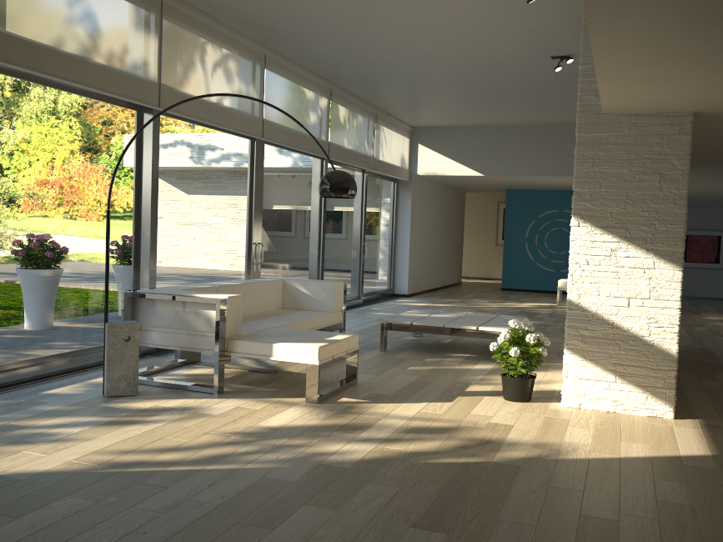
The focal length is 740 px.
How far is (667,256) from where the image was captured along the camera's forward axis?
477cm

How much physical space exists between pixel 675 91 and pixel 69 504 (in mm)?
3647

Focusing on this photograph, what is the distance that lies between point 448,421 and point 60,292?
2950 millimetres

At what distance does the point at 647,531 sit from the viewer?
2.90 m

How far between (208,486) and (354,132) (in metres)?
7.93

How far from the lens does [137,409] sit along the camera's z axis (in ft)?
14.6

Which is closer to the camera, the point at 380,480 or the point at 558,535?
the point at 558,535

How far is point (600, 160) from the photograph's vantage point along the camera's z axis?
4.88 meters

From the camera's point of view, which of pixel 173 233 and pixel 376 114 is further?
pixel 376 114

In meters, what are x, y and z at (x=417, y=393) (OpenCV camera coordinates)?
(0.39, 0.87, 5.25)

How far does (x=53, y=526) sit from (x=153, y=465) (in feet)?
2.47

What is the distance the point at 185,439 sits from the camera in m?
3.86

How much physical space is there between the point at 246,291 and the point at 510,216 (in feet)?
35.2

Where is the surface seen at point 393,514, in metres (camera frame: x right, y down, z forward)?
(0.13, 0.97, 2.94)

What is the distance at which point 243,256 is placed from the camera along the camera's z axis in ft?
25.4

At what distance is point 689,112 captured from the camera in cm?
470

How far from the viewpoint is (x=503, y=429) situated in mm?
4342

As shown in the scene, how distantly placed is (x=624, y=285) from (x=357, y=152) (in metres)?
6.32

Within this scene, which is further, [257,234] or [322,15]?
[257,234]

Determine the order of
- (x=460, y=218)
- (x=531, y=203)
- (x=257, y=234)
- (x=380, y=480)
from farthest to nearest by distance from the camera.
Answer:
1. (x=460, y=218)
2. (x=531, y=203)
3. (x=257, y=234)
4. (x=380, y=480)

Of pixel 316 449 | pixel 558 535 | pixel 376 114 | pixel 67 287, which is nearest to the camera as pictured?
pixel 558 535

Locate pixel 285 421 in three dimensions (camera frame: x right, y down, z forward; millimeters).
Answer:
(-444, 880, 4307)

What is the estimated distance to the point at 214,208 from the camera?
715 cm
